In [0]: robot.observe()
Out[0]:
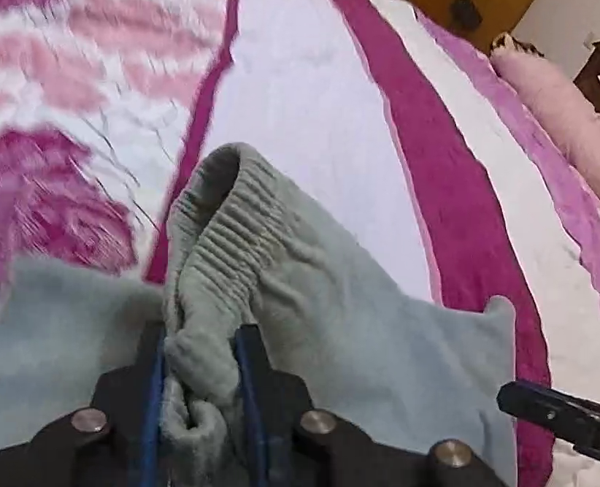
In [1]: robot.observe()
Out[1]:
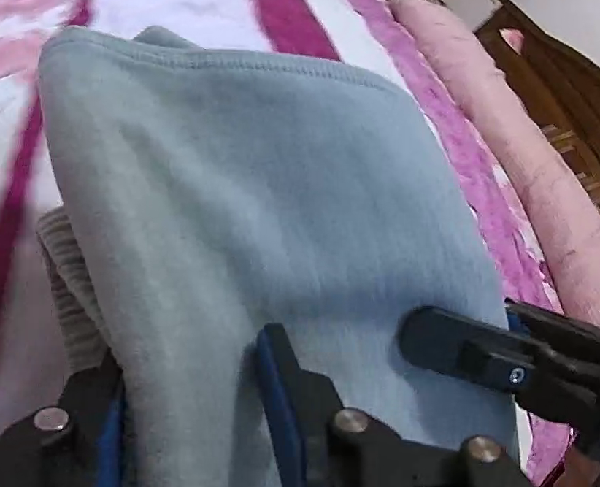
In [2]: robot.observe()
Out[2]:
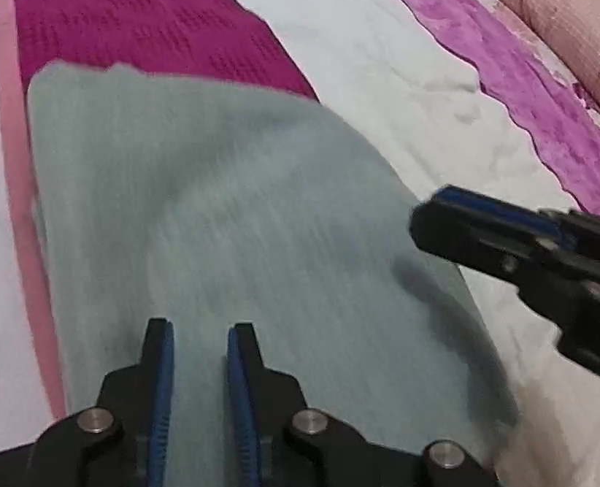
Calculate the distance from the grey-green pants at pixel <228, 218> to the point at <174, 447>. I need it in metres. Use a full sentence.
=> A straight line from the grey-green pants at pixel <228, 218> to the point at <174, 447> would be 0.078 meters long.
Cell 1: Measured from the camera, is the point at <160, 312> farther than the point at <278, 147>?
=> no
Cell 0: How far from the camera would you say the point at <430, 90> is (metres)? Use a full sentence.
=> Measured from the camera, the point at <430, 90> is 0.721 meters away.
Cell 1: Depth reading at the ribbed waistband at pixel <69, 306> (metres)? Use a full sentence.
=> The ribbed waistband at pixel <69, 306> is at a depth of 0.118 meters.
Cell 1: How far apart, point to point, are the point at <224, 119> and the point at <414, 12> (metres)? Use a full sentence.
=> The 3D distance between the point at <224, 119> and the point at <414, 12> comes to 1.714 meters.
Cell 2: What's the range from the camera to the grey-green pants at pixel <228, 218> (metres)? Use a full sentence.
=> Relative to the camera, the grey-green pants at pixel <228, 218> sits at a depth of 0.153 meters.
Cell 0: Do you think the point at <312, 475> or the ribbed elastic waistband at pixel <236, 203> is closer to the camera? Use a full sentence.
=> From the camera's viewpoint, the closer of the point at <312, 475> and the ribbed elastic waistband at pixel <236, 203> is the point at <312, 475>.
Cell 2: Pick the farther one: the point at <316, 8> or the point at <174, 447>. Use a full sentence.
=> Comparing the point at <174, 447> and the point at <316, 8>, the more distant object is the point at <316, 8>.
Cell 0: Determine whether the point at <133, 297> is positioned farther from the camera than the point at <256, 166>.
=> yes
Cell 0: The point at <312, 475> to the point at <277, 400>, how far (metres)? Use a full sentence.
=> The distance separating the point at <312, 475> and the point at <277, 400> is roughly 0.021 meters.
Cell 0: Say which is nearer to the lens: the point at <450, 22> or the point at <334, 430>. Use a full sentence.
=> For the point at <450, 22> versus the point at <334, 430>, closer to the camera is the point at <334, 430>.
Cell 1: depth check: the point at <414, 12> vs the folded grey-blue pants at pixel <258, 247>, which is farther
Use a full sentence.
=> Checking the point at <414, 12> against the folded grey-blue pants at pixel <258, 247>, the farther from the camera turns out to be the point at <414, 12>.
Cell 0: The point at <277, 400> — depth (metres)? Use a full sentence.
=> In camera coordinates, the point at <277, 400> has a depth of 0.090 meters.
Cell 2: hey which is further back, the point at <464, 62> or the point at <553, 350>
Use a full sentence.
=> Between the point at <464, 62> and the point at <553, 350>, the more distant from the lens is the point at <464, 62>.
